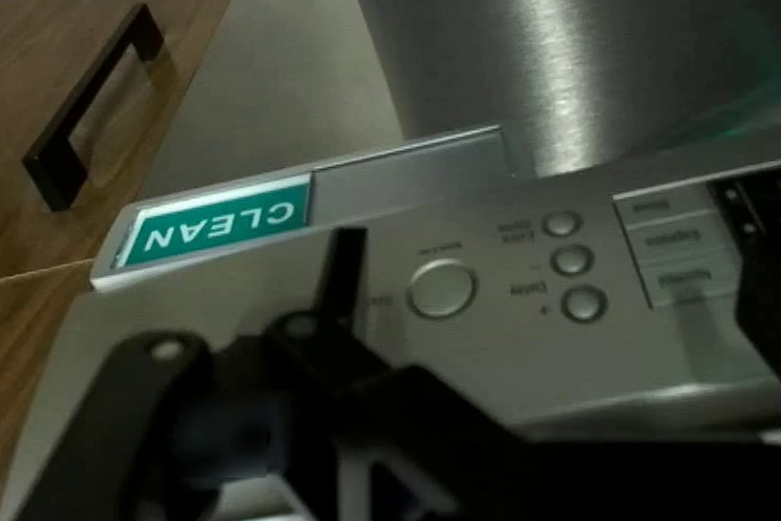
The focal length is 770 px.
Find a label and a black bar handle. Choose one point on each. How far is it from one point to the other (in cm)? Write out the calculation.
Label: pixel (229, 217), depth ~ 31.0 cm
Black bar handle: pixel (51, 162), depth ~ 40.1 cm
Difference across the image ~ 11.6 cm
Depth difference = 40.1 - 31.0 = 9.1 cm
Straight-line distance = sqrt(difference across the image**2 + depth difference**2) = sqrt(11.6**2 + 9.1**2) = 14.7 cm
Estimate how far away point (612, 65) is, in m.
0.342
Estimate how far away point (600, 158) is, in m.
0.284
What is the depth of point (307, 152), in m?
0.342
